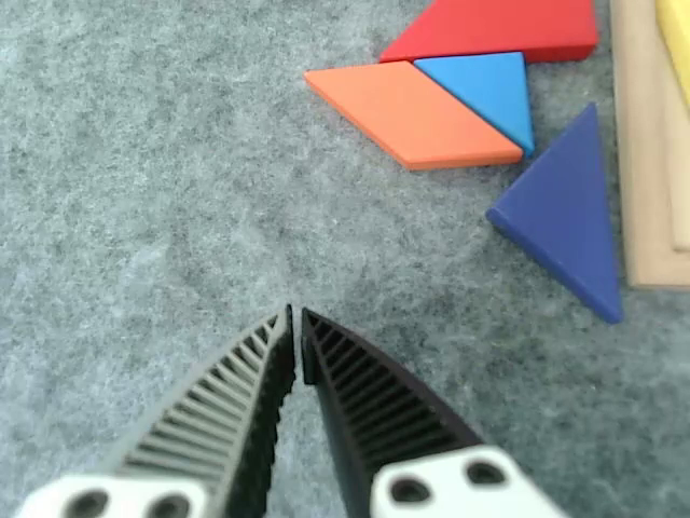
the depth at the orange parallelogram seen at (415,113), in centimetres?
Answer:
approx. 15.1 cm
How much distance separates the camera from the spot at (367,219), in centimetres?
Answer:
approx. 15.3 cm
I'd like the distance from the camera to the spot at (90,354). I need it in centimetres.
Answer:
approx. 15.1 cm
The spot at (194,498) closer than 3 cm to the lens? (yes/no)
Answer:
no
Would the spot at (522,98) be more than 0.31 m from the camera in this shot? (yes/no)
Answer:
no
